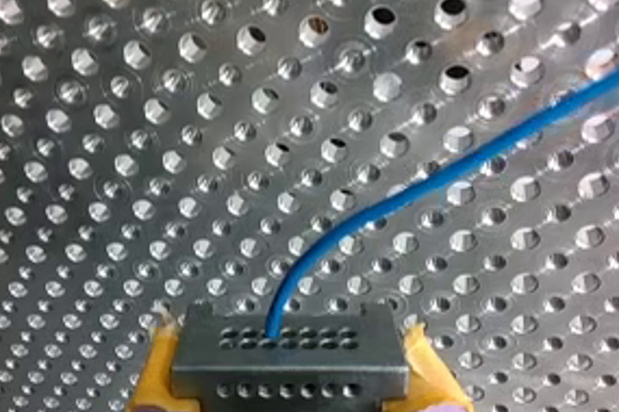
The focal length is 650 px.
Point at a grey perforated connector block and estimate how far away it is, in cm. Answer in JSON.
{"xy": [320, 374], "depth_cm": 12.0}
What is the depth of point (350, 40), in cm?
19.7
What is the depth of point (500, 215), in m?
0.223
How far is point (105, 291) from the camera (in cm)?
29.2
